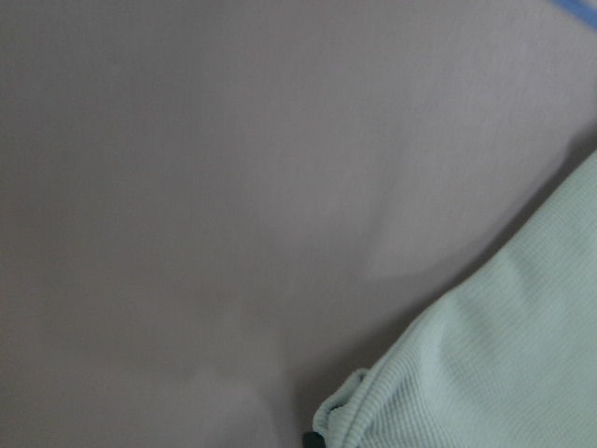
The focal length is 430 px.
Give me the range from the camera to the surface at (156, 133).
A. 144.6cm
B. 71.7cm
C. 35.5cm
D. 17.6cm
D
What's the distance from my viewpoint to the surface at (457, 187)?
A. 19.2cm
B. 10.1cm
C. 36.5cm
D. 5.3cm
A
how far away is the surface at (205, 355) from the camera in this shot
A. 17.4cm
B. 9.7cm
A
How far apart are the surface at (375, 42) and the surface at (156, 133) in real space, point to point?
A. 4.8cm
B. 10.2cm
B
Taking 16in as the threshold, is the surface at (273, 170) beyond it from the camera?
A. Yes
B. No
B
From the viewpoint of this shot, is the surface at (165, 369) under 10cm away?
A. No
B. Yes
A
